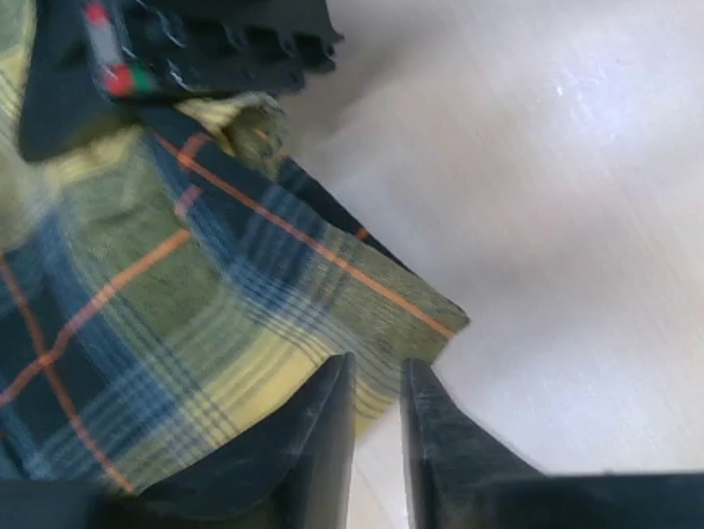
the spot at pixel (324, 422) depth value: 11.1 cm.
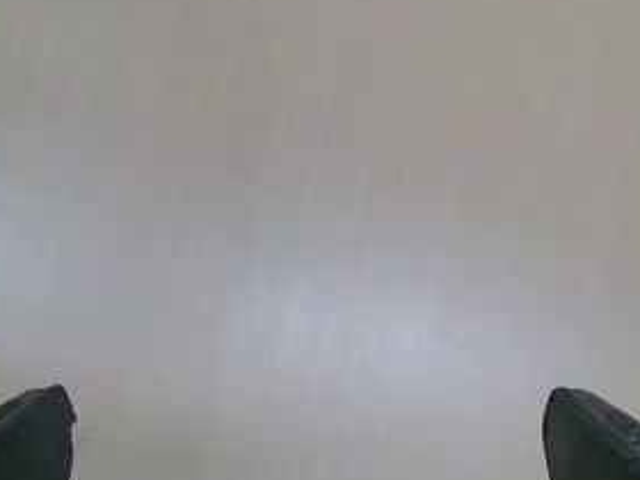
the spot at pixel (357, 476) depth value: 37.2 cm.
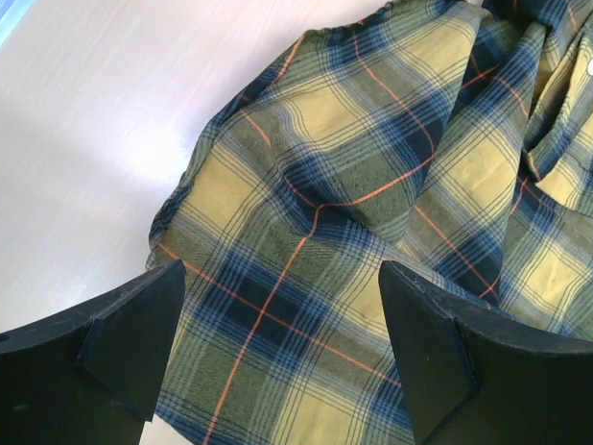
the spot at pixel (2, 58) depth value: 23.1 cm.
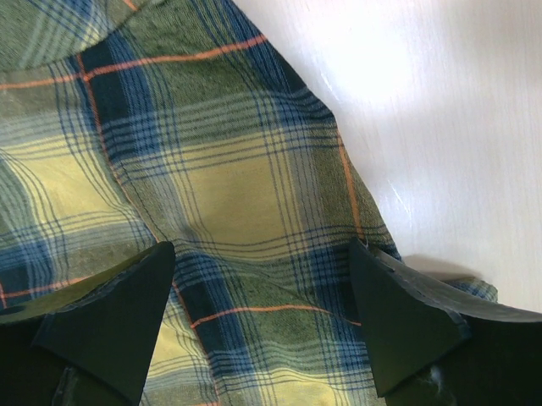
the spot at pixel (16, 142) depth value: 13.5 cm.
